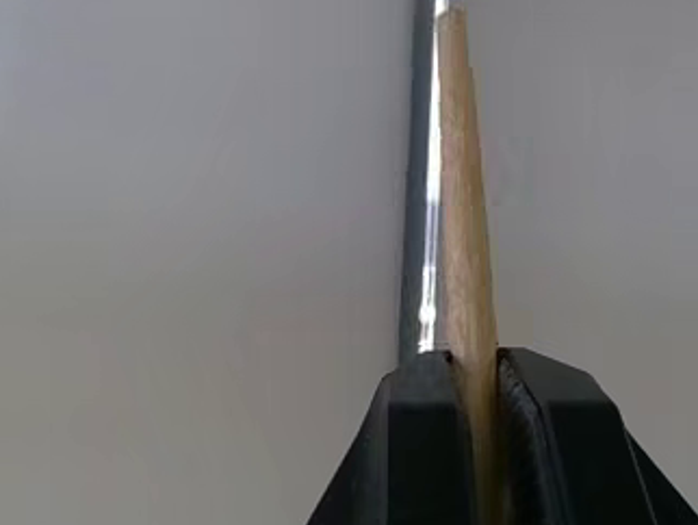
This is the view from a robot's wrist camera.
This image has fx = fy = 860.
Input: From the camera's viewpoint, is the spot at pixel x=480, y=359 closer in than the spot at pixel x=350, y=508?
Output: No
Input: From the camera's viewpoint, is the spot at pixel x=345, y=465 closer in than the spot at pixel x=406, y=18?
Output: Yes
Input: For this image, determine the depth of the spot at pixel x=451, y=450. Give it in centimeters. Round it. Just the number.
Output: 7
Input: Measure how far the spot at pixel x=350, y=508 and the spot at pixel x=386, y=424 are from each other. Give it in centimeters. Round it. Just the number.
Output: 1
Input: What's the z-distance of the spot at pixel x=386, y=424 from the camera? Give it in centimeters. Round it. Just the number.
Output: 7
Input: Depth reading at the spot at pixel x=584, y=378? Give it in centimeters. Round it. Just the number.
Output: 8
Input: Measure how far the spot at pixel x=451, y=450 and the spot at pixel x=406, y=18 are from each other. Give it in centimeters. Round it. Just the number.
Output: 80
